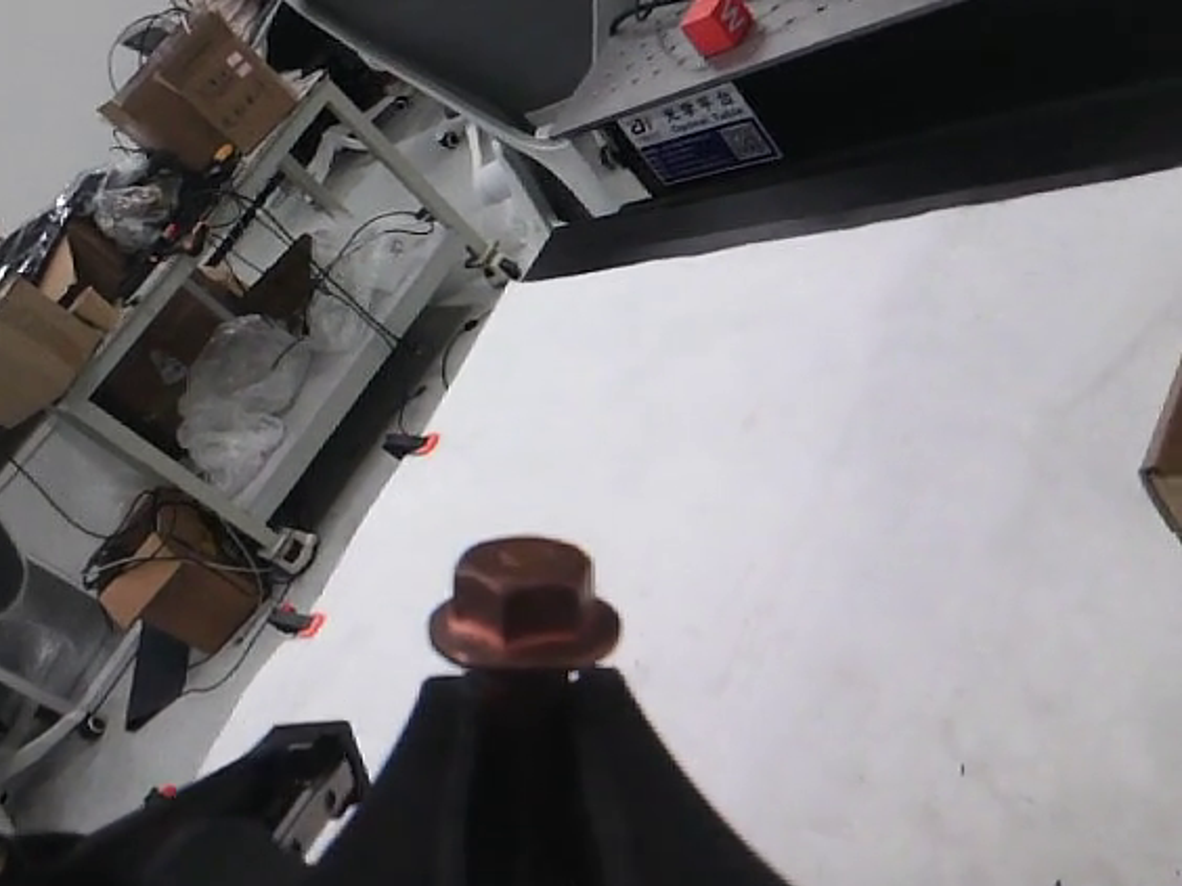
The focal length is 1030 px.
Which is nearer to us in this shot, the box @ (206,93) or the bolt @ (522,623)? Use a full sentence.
In the comparison between the box @ (206,93) and the bolt @ (522,623), the closer to the camera is the bolt.
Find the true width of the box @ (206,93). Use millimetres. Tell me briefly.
The breadth of the box @ (206,93) is about 246 millimetres.
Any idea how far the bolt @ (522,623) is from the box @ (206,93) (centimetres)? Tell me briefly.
The bolt @ (522,623) and the box @ (206,93) are 188 centimetres apart.
